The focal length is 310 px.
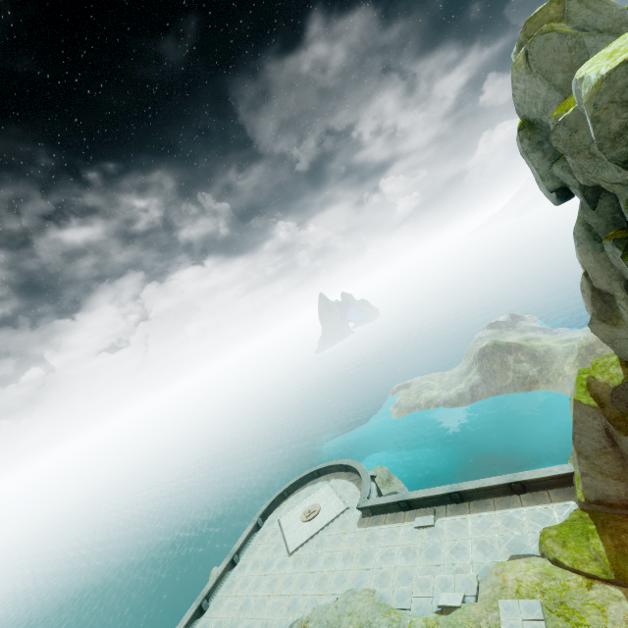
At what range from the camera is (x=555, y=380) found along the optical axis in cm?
4422

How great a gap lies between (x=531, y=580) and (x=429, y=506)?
7.99 m

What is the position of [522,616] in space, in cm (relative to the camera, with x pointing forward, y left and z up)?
(1248, -829, -1204)

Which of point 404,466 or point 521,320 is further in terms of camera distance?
point 521,320

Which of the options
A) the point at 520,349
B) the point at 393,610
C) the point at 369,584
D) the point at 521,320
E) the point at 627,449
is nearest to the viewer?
the point at 627,449

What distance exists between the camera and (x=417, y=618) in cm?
1501

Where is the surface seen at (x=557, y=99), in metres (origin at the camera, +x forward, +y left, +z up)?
(10.07, -7.82, 6.88)

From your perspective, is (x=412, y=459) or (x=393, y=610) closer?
(x=393, y=610)

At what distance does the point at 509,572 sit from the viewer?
47.6ft

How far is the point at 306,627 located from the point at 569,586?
13.3m

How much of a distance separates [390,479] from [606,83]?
42.0 metres

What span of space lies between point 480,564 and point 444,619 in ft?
11.1

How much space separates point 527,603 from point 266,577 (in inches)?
701

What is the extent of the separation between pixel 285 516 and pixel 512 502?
19.6 m

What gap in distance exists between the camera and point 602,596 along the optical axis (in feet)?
39.3

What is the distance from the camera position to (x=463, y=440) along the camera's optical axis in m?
49.2

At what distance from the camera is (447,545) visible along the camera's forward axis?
18.0 m

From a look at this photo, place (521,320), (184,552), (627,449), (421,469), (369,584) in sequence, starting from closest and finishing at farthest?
(627,449) < (369,584) < (421,469) < (521,320) < (184,552)

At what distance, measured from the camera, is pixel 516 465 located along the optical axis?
135ft

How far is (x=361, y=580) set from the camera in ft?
61.8

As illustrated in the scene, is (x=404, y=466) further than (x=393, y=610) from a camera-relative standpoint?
Yes

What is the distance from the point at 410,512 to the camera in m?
21.8

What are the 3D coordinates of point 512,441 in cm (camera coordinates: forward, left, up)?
(4344, -2749, -1758)
